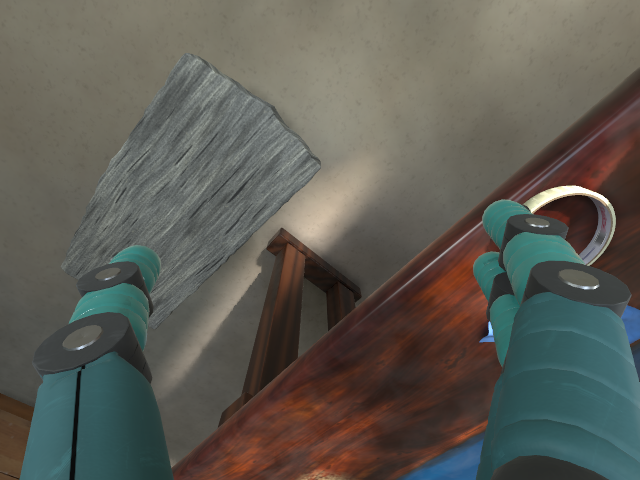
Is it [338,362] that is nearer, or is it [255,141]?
[338,362]

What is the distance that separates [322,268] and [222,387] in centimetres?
81.6

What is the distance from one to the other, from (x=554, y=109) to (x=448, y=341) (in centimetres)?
96.2

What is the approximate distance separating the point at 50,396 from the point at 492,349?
0.362 m

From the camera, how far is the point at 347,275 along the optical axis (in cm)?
116.4

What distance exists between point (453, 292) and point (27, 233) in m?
1.397

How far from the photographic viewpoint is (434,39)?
839 mm

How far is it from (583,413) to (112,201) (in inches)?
25.96

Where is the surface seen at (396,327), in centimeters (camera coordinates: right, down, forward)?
(7.7, 8.8, 30.9)

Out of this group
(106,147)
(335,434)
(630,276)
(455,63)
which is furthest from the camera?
(106,147)

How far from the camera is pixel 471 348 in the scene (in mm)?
322

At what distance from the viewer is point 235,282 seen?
1173mm

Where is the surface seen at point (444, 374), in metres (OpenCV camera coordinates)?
(0.137, 0.148, 0.339)

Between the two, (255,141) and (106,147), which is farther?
(106,147)

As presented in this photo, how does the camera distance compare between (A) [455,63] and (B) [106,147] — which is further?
(B) [106,147]

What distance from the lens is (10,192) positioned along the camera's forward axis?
1.014 meters

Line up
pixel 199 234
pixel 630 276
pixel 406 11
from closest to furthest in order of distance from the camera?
pixel 630 276 < pixel 199 234 < pixel 406 11

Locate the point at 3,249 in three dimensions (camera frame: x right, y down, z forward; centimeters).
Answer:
(-113.7, 3.4, 110.4)

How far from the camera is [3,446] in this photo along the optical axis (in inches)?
50.97

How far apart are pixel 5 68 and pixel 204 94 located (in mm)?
837

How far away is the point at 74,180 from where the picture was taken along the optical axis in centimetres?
99.8

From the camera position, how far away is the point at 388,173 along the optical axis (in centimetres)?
99.7

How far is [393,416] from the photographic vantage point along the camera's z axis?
1.209 ft
